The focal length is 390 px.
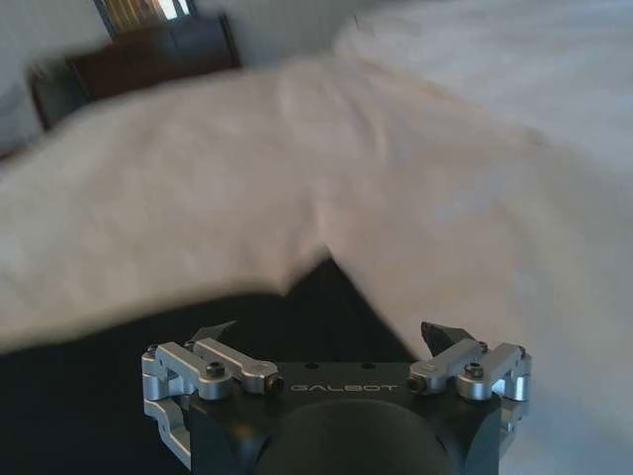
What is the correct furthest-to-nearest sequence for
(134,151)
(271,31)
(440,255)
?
(271,31), (134,151), (440,255)

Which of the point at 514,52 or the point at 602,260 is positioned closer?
the point at 602,260

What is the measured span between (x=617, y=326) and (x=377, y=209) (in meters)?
0.220

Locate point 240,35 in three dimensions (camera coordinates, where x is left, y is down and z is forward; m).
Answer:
(0.576, -1.672, 3.135)

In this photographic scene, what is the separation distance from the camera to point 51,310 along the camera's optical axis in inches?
14.87

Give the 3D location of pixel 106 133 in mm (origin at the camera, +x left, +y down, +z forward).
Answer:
(557, -292, 1046)

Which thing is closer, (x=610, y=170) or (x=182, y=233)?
(x=610, y=170)

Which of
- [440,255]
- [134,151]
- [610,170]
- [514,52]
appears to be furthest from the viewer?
[134,151]

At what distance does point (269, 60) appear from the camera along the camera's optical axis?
320.5 cm

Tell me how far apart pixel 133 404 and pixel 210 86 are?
1.262 metres

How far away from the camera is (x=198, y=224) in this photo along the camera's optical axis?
1.540ft

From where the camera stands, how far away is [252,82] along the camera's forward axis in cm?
121.9

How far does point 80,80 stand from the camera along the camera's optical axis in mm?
2734

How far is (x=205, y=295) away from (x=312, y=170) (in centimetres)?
24.6

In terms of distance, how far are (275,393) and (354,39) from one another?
4.383 ft

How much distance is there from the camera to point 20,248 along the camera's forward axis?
1.682ft

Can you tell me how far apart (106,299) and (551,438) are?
14.48 inches

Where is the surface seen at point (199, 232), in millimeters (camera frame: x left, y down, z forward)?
(131, -10, 451)

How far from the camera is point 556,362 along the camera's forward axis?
0.701ft

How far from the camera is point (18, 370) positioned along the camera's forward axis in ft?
1.014

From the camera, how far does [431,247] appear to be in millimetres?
321

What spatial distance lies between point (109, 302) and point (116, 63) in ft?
9.636

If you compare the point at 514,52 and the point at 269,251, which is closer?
the point at 269,251
